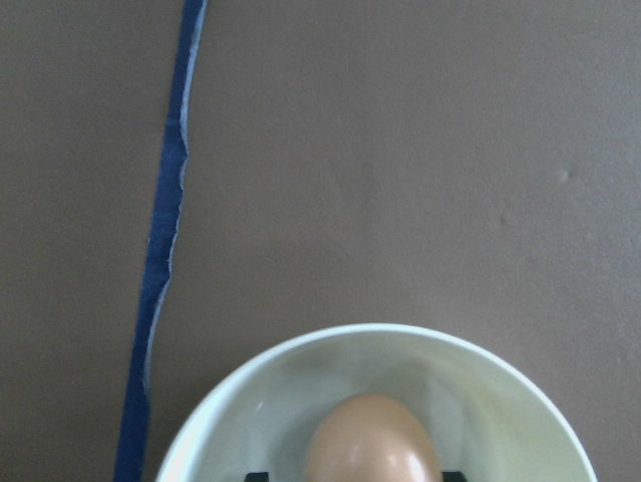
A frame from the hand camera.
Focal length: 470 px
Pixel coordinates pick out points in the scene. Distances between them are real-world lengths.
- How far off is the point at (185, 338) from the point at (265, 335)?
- 2.9 centimetres.
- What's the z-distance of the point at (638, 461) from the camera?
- 16.9 centimetres.
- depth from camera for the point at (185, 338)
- 16.9 centimetres.
